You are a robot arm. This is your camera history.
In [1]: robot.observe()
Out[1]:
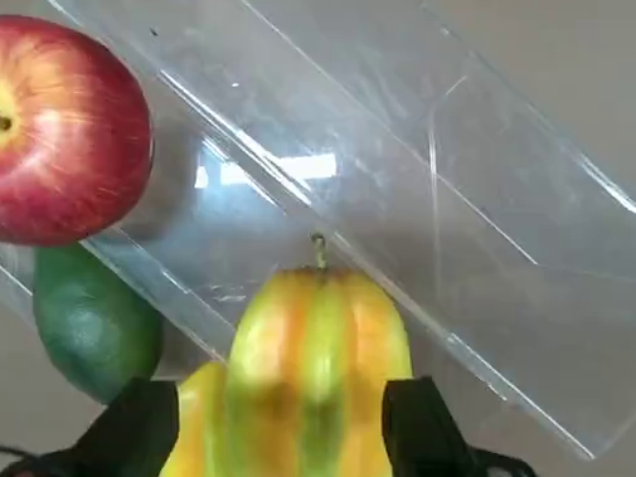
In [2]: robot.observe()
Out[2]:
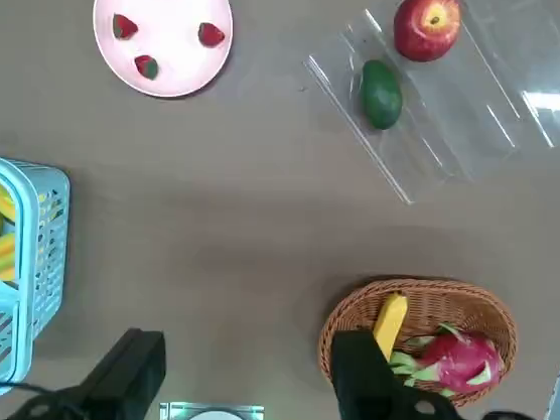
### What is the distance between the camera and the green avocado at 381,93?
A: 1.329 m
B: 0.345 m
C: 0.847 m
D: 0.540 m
D

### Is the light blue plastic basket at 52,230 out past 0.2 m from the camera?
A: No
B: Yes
B

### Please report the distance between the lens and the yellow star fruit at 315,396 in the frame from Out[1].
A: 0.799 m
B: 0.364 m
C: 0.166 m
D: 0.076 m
C

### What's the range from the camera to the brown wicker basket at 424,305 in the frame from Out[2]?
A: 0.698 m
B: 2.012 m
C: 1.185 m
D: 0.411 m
A

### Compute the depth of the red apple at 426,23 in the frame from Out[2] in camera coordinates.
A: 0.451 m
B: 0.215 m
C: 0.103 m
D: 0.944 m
A

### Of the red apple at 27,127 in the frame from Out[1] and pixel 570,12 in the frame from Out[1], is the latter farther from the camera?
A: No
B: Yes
B

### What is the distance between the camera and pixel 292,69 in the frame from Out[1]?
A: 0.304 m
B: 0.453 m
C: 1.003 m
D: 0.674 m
A

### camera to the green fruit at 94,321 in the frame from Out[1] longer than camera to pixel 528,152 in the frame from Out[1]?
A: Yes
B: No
B

